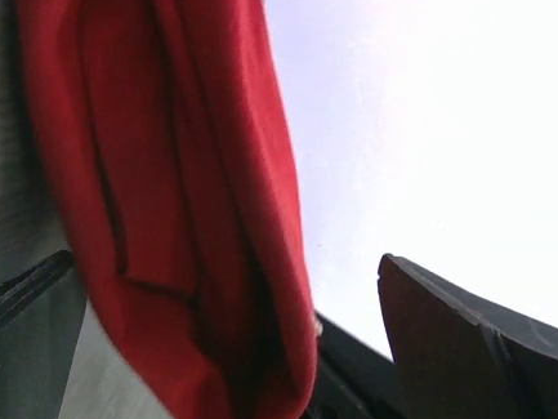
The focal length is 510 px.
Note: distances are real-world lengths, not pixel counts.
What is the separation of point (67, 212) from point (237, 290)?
51mm

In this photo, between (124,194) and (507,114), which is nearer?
(124,194)

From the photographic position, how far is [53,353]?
0.386 ft

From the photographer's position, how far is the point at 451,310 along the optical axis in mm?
102

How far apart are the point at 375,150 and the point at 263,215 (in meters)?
0.650

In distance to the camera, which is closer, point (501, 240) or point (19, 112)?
point (19, 112)

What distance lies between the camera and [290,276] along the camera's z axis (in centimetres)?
13.3

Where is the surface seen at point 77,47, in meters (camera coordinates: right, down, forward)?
(-0.050, -0.041, 0.123)

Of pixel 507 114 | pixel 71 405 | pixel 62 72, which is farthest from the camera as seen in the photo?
pixel 507 114

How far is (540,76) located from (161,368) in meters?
0.734

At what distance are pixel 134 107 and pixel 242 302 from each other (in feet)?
0.203

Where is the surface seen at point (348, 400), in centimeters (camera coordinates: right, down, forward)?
(2.7, 7.4, 19.8)

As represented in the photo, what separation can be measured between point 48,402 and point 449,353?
0.297 ft

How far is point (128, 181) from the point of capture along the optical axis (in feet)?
0.436

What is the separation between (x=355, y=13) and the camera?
72.0 cm

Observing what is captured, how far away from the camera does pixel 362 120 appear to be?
746 millimetres

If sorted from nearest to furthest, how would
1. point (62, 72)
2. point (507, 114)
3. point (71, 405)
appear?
point (62, 72) < point (71, 405) < point (507, 114)

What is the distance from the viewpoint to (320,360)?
21.4 cm

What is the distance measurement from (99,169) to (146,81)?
0.086 feet

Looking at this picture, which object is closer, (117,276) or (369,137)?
(117,276)

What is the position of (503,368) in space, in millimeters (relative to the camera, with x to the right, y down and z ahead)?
(36, 25, 84)

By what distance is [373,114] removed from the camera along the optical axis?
744mm

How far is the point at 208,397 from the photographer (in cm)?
15.3
